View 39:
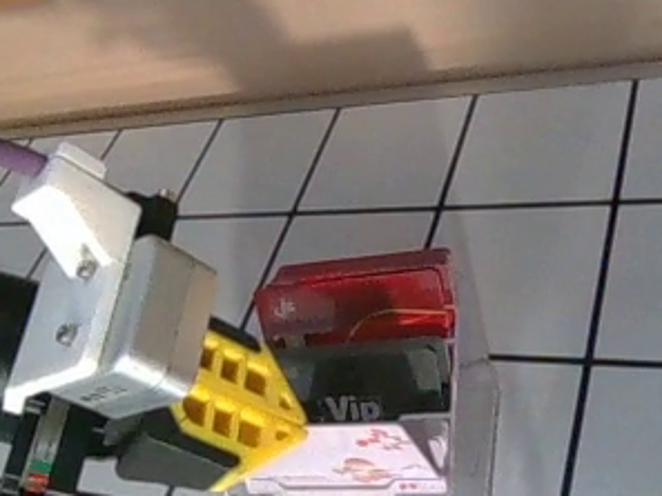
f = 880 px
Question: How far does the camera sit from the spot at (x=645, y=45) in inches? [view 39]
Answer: around 21.2 in

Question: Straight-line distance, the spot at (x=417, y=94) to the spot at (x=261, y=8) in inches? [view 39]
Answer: around 5.1 in

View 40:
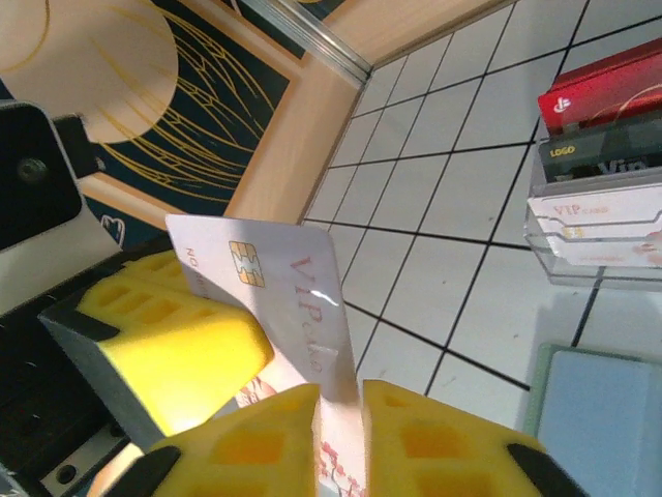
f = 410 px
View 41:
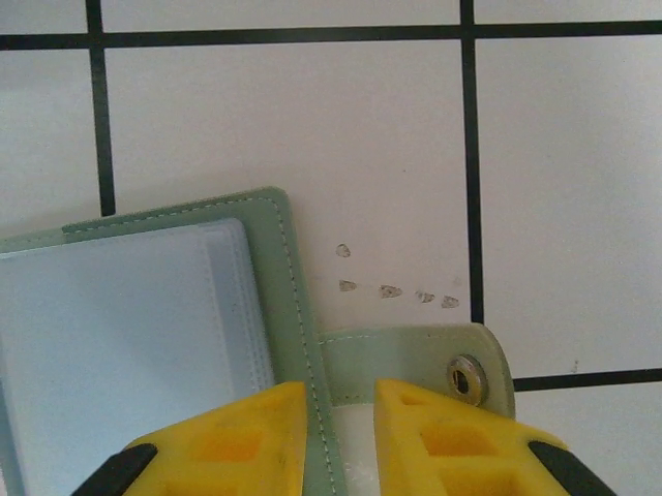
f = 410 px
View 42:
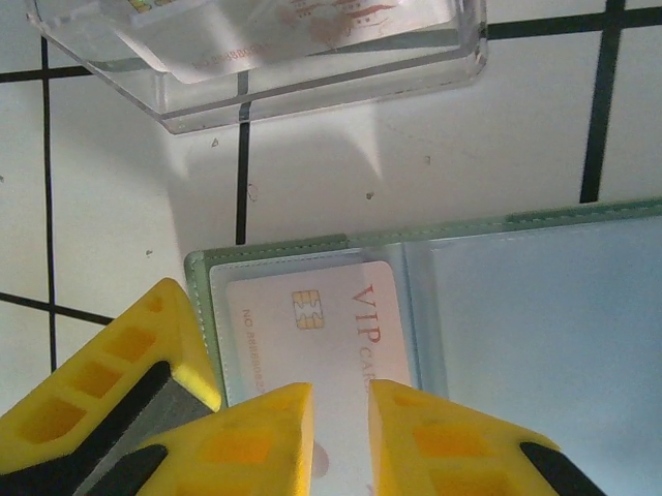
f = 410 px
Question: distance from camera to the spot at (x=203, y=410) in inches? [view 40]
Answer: around 4.2 in

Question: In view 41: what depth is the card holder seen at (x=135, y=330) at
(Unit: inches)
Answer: around 4.1 in

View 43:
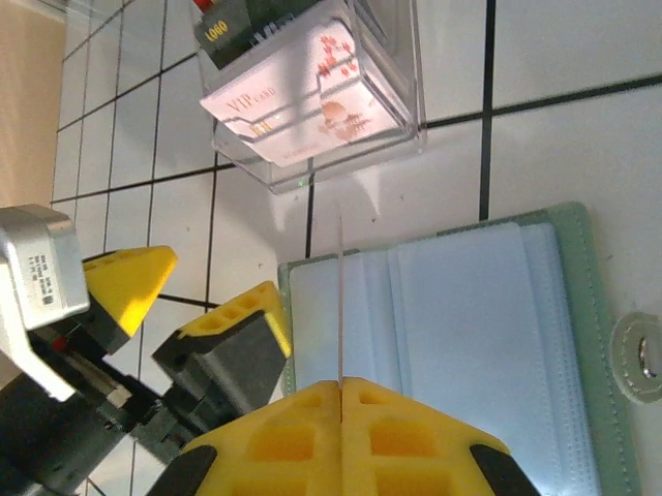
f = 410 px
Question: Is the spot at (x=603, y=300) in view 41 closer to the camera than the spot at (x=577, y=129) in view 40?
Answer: yes

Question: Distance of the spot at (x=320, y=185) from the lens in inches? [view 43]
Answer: around 9.1 in

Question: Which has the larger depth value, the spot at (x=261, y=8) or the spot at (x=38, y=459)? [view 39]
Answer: the spot at (x=261, y=8)

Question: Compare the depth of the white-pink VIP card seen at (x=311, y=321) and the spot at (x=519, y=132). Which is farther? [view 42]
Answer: the white-pink VIP card seen at (x=311, y=321)

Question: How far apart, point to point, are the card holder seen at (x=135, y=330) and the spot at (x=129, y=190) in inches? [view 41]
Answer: around 1.5 in

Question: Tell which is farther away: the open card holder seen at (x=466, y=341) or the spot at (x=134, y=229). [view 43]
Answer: the spot at (x=134, y=229)

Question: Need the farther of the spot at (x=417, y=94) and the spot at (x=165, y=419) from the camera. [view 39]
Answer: the spot at (x=417, y=94)

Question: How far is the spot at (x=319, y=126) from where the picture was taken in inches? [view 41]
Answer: around 4.4 in

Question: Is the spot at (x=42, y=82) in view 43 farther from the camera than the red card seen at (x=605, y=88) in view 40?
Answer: yes

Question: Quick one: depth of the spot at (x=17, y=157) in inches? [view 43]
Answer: around 23.9 in

